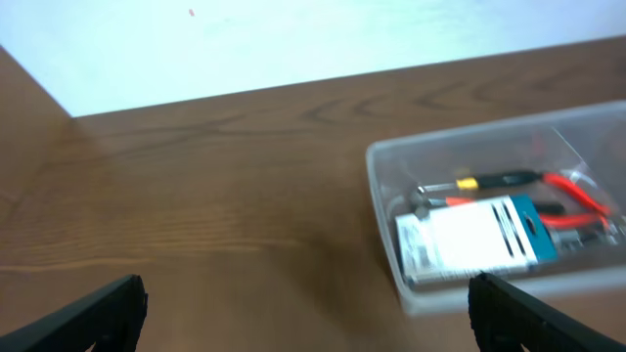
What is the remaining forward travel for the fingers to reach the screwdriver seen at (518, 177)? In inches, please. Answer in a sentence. The approach depth from the fingertips to the screwdriver seen at (518, 177) is about 12 in.
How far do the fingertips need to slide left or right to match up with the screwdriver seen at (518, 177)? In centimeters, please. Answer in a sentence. Taken left-right from the claw, the screwdriver seen at (518, 177) is located 27 cm to the right.
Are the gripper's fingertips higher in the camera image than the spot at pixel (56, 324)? Yes.
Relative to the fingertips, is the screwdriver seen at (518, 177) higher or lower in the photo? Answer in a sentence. The screwdriver seen at (518, 177) is higher in the photo.
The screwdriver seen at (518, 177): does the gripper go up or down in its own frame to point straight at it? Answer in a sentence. To aim directly at the screwdriver seen at (518, 177), the end effector must shift, in its own frame, down.
